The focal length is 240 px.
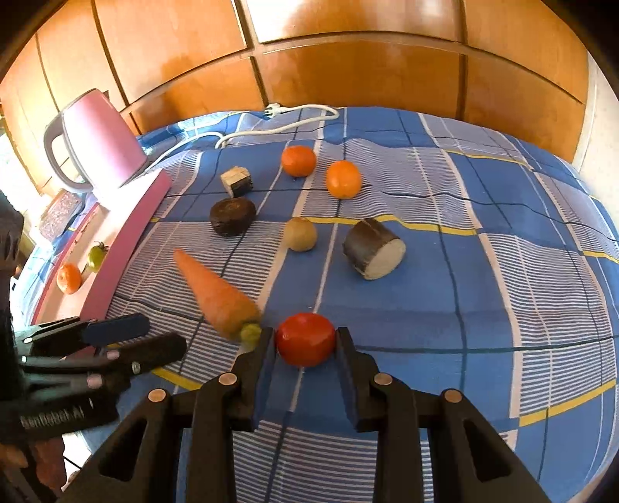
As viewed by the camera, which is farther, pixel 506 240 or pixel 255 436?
pixel 506 240

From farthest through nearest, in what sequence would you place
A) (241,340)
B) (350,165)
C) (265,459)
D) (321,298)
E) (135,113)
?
1. (135,113)
2. (350,165)
3. (321,298)
4. (241,340)
5. (265,459)

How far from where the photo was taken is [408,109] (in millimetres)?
350

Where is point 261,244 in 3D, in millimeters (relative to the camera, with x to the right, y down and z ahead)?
(-36, -21, 198)

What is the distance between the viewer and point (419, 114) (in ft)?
1.043

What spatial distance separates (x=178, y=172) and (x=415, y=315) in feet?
1.195

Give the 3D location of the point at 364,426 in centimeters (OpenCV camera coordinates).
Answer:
(2.0, 5.2, 6.5)

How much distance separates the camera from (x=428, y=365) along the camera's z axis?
0.113m

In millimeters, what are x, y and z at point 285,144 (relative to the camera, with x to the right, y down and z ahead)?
(-25, -169, 287)

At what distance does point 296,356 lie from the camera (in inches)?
4.37

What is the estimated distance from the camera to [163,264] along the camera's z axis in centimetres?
20.2

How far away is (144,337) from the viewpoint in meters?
0.154

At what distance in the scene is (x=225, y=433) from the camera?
0.054 m

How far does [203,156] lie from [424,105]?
0.408 meters

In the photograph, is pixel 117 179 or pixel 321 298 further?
pixel 117 179

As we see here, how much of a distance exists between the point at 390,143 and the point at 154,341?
1.086ft

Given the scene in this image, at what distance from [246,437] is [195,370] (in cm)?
5.6

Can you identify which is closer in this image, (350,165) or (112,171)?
(350,165)

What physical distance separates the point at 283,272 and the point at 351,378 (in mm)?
107

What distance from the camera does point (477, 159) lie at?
0.231 metres

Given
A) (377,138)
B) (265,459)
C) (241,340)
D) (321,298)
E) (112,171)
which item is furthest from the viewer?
(112,171)

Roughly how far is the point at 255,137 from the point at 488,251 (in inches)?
13.36

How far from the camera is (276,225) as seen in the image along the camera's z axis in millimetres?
210
